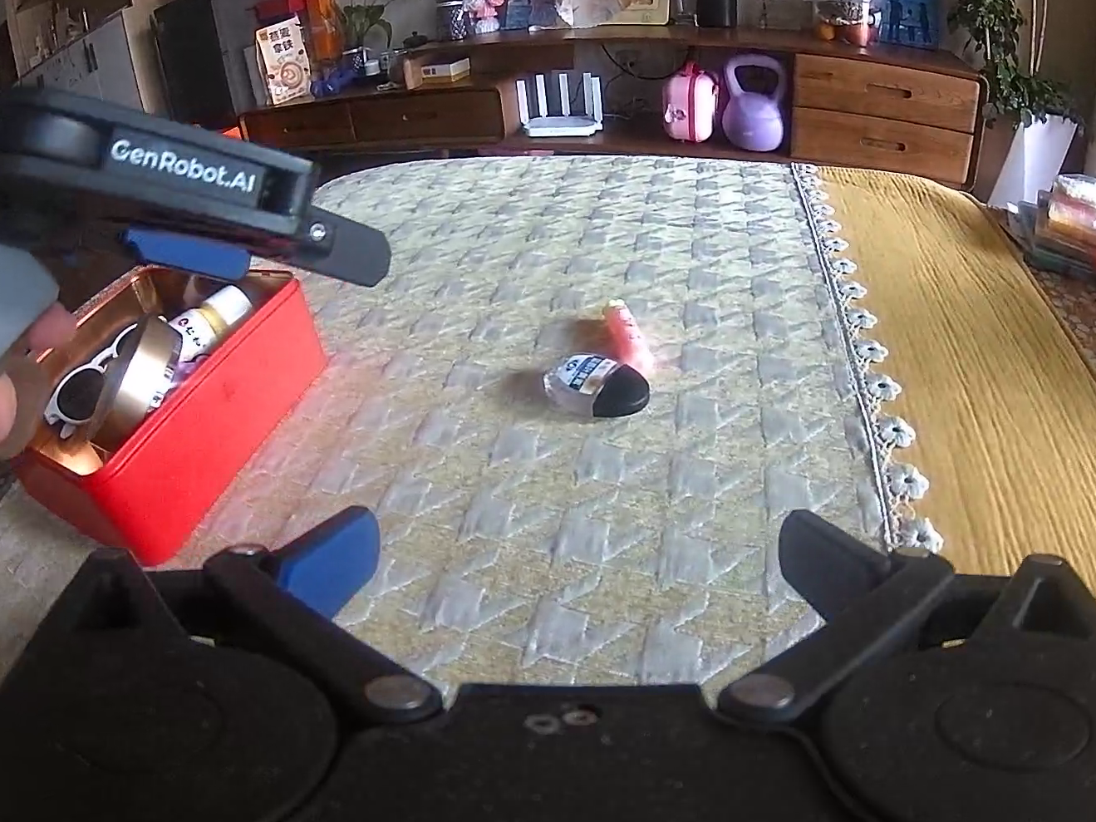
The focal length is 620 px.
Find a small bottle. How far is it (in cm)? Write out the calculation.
Pixel: (592, 385)
Endpoints: (544, 385), (648, 385)
Apparent size = 648 - 544 = 104 px
Actual size: about 5.3 cm
Distance from the camera = focal length * actual size / apparent size = 620 * 5.3 / 104 = 31.6 cm
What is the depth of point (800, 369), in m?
0.329
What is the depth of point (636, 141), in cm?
166.4
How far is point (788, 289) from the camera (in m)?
0.395
